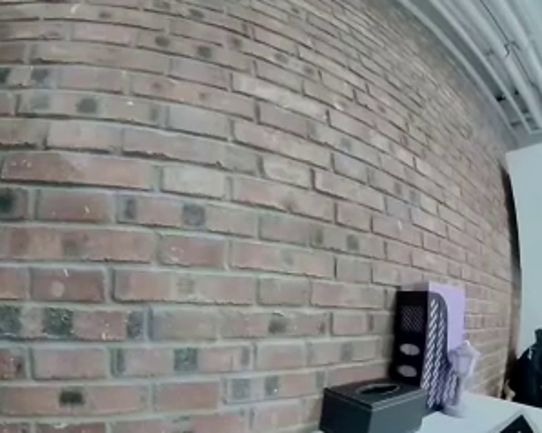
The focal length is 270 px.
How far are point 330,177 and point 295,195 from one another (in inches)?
4.57

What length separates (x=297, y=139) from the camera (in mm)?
618

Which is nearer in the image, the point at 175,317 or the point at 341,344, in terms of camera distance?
the point at 175,317

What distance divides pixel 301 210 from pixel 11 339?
0.55 meters

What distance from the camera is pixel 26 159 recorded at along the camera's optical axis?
32.3 cm

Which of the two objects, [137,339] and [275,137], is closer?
[137,339]

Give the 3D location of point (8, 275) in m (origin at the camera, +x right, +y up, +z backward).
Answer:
(-0.354, -0.055, -0.264)

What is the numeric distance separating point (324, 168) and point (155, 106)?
364mm

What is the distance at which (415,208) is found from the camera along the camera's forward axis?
0.83 meters

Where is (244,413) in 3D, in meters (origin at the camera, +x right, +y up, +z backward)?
(-0.029, -0.337, -0.397)

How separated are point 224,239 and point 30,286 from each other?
0.31 meters

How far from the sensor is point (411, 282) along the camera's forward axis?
749 mm

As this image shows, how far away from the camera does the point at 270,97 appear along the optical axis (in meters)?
0.61

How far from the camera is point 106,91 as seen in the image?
1.387 feet

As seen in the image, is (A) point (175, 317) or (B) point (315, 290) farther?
(B) point (315, 290)

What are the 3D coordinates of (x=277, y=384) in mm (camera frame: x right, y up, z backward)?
(26, -301, -447)

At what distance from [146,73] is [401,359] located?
82.3 centimetres

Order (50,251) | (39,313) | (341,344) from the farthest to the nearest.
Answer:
(341,344) → (50,251) → (39,313)

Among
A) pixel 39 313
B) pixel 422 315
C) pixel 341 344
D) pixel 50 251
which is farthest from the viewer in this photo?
pixel 422 315

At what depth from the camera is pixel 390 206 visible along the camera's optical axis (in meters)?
0.75

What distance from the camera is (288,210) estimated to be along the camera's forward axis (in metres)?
0.55

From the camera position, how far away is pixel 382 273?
26.70 inches

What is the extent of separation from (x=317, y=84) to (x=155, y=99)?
1.346ft
